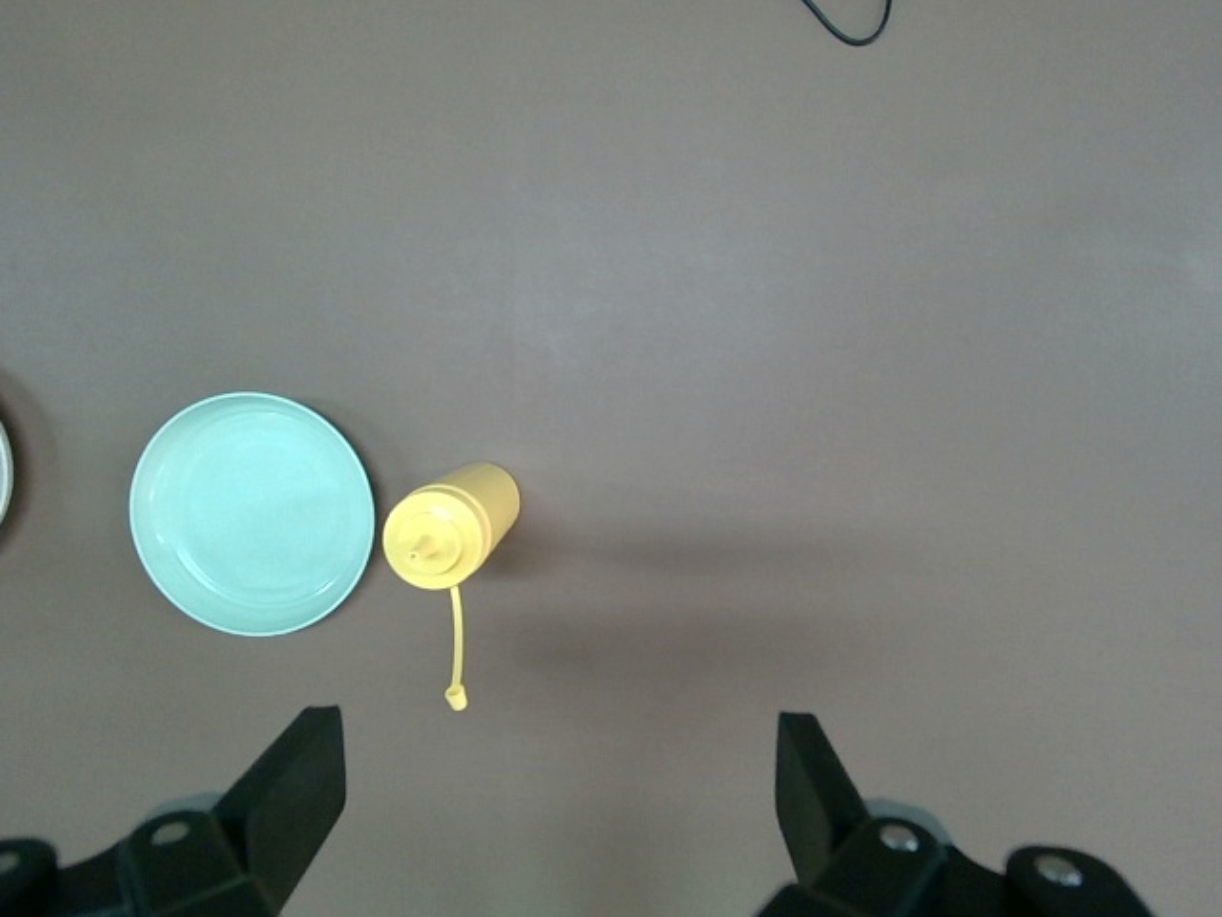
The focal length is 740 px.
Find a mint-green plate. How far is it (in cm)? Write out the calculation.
Pixel: (252, 497)
Opposite edges: (130, 514), (373, 514)
Size in pixels = 373 - 130 = 243 px
Physical size ≈ 19.8 cm
Distance from the camera = focal length * physical size / size in pixels = 740 * 19.8 / 243 = 60.3 cm
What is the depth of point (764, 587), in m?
0.614
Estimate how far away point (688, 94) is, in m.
0.580
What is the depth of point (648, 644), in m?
0.620
